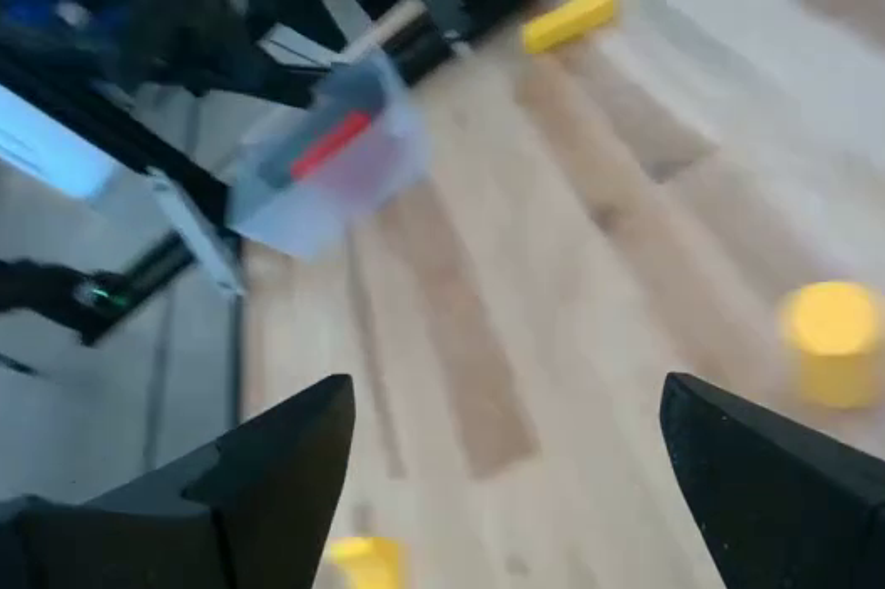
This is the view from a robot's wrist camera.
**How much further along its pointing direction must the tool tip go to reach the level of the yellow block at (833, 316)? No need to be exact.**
Around 3 inches forward.

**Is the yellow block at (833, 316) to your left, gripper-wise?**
No

